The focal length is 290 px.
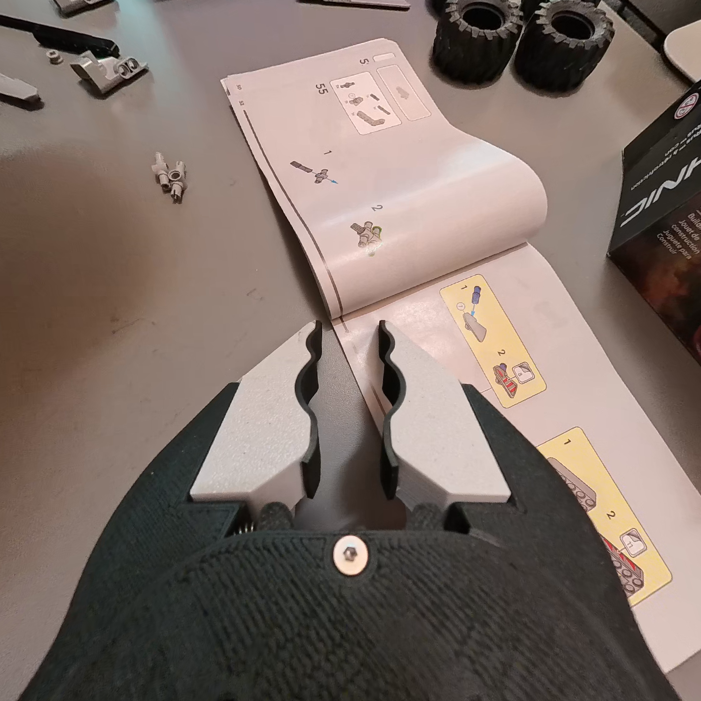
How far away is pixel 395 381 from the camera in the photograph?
3.97 inches

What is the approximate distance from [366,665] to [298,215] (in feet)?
0.528

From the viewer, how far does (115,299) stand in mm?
156

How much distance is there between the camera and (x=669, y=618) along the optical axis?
0.125 m

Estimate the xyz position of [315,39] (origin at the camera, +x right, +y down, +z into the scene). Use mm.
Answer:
(-26, -230, 217)

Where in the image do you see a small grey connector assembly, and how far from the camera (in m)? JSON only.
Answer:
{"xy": [171, 176], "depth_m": 0.173}

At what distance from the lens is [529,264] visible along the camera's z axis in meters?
0.169

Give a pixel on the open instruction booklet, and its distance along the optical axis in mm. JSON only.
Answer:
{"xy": [398, 190], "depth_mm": 155}

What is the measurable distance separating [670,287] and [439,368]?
152 millimetres

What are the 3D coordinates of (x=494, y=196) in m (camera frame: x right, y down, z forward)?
(0.074, -0.079, 0.151)

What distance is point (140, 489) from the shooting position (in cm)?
6.3

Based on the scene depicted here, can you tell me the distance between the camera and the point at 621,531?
134 millimetres

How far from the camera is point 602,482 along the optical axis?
0.139 metres

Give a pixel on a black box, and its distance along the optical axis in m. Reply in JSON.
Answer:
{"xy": [663, 208], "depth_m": 0.146}

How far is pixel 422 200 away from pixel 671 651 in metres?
0.224

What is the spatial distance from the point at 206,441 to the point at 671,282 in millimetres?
225

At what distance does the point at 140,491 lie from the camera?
63 millimetres

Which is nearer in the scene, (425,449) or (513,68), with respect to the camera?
(425,449)

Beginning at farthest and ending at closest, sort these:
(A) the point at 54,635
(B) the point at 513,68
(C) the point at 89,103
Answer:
1. (B) the point at 513,68
2. (C) the point at 89,103
3. (A) the point at 54,635

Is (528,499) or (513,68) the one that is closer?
(528,499)
